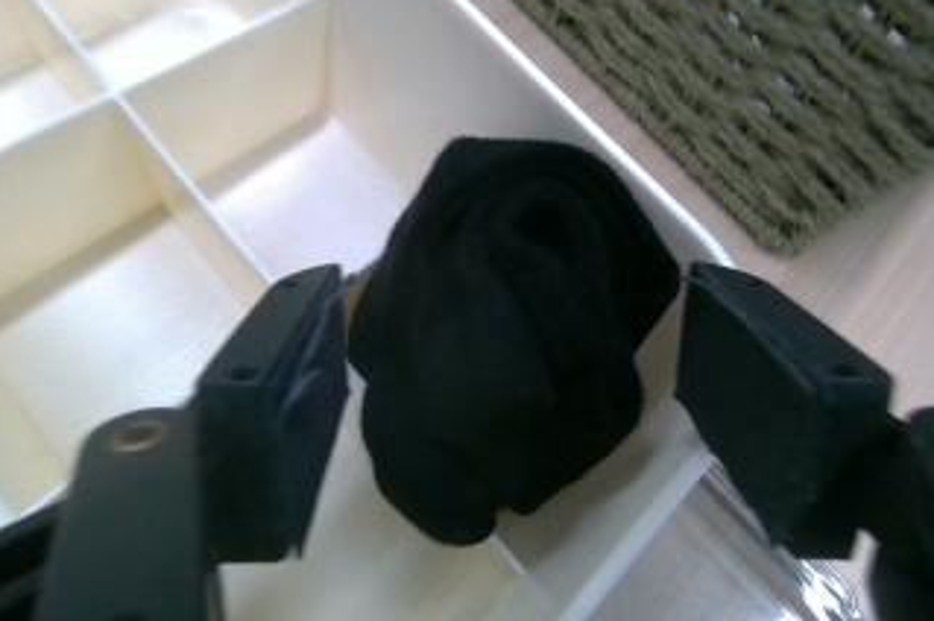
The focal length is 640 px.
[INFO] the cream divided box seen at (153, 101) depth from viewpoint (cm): 14
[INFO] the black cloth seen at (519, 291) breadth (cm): 5
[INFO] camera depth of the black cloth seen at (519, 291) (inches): 4
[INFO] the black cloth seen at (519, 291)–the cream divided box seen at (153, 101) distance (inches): 4
